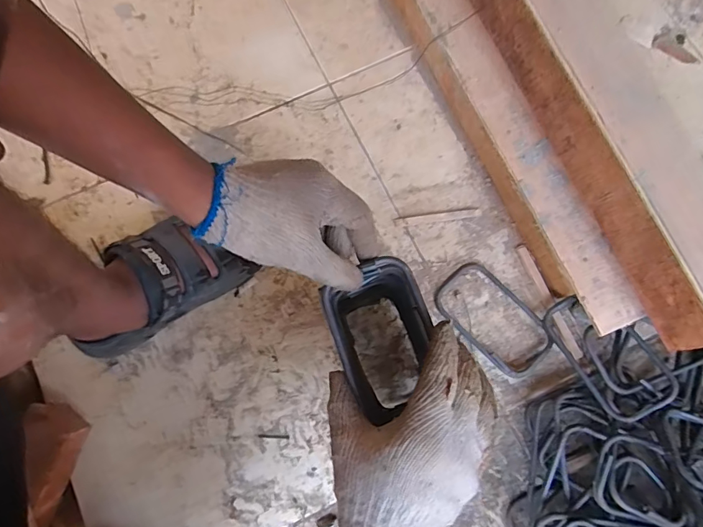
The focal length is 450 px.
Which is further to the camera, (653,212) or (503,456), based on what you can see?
(503,456)

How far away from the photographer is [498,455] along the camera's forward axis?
0.538 m

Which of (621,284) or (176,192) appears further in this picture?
(621,284)

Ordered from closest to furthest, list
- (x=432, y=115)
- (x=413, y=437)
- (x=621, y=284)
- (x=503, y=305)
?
1. (x=413, y=437)
2. (x=621, y=284)
3. (x=503, y=305)
4. (x=432, y=115)

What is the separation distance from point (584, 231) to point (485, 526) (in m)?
0.361

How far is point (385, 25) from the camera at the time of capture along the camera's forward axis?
0.659 metres

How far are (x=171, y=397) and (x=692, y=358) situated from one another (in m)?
0.621

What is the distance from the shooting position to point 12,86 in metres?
0.249

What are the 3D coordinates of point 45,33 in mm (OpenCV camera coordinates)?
(-177, -132, 258)

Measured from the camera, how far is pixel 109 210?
0.599 m

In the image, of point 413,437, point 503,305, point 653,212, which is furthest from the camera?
point 503,305

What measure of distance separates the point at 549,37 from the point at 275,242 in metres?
0.400

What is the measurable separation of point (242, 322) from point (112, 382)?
172 mm

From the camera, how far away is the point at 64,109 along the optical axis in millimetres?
264

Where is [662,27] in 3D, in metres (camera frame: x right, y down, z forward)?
(0.455, -0.345, 0.656)

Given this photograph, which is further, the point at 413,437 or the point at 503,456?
the point at 503,456

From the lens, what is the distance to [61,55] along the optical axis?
0.265 meters

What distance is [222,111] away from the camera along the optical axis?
633 millimetres

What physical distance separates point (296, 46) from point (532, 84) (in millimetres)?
341

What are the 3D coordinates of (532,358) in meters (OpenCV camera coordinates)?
(0.224, 0.118, 0.553)

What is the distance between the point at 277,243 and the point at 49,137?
152 millimetres

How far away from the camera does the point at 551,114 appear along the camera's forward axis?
518 mm

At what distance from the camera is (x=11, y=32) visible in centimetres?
24.5
